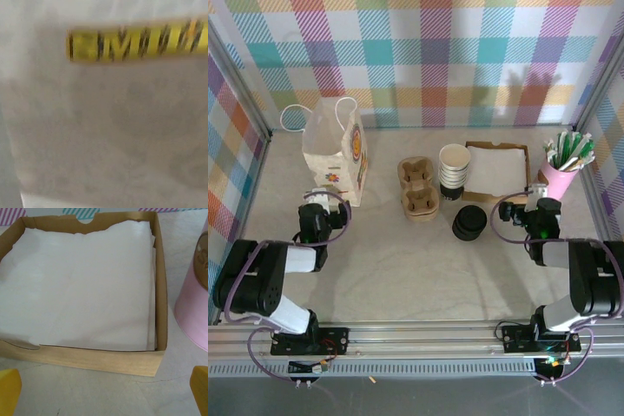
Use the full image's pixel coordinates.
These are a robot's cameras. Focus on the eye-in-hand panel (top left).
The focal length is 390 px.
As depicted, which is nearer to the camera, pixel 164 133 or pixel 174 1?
pixel 174 1

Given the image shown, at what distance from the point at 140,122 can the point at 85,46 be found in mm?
24

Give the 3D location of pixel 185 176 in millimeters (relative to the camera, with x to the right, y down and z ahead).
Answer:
(22, 19, 103)

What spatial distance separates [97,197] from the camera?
119 mm

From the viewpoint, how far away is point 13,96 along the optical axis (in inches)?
3.68

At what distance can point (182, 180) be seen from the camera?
4.11 inches

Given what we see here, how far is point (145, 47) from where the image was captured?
0.078 meters

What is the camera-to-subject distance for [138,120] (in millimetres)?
92

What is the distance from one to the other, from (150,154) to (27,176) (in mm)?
41

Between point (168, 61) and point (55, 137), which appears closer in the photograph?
point (168, 61)

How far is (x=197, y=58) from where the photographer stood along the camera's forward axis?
78 mm

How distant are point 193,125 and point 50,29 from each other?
39mm

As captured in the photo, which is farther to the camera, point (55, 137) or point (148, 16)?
point (55, 137)

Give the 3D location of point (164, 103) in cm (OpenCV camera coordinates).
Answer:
(1.3, 0.0, 8.7)

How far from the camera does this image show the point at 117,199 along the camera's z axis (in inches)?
4.62

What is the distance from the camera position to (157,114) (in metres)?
0.090

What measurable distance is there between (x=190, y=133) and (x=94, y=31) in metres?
0.034
